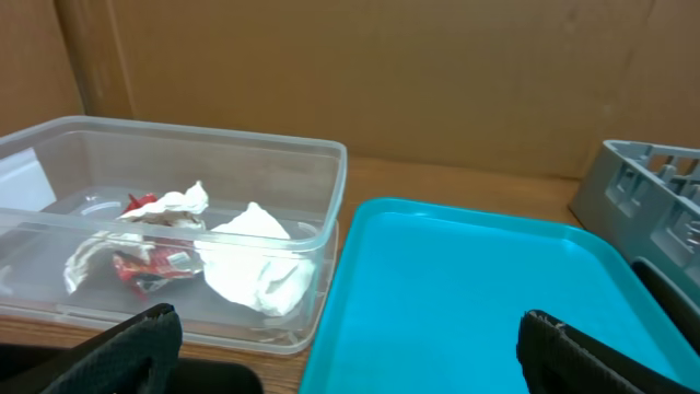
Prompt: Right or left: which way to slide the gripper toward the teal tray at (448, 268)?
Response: Right!

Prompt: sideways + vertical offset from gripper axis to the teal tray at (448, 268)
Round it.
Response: It's 10 cm right and 16 cm down in the gripper's frame.

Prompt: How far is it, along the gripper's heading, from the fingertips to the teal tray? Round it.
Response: About 23 cm, forward only.

